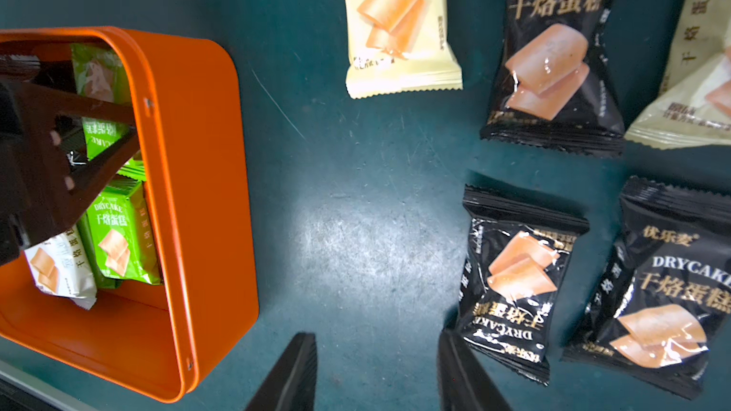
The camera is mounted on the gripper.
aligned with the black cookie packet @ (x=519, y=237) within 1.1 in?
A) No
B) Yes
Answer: A
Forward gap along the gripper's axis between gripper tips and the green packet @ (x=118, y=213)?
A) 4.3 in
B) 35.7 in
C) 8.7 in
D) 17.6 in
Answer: A
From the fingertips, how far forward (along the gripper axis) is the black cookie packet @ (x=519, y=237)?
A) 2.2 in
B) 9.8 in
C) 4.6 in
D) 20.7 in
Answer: A
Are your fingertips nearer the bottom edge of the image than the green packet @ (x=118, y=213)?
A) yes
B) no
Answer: A
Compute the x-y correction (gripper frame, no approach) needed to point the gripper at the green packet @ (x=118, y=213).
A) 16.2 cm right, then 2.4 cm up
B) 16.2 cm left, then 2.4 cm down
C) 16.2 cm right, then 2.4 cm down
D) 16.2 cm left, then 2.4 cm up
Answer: B
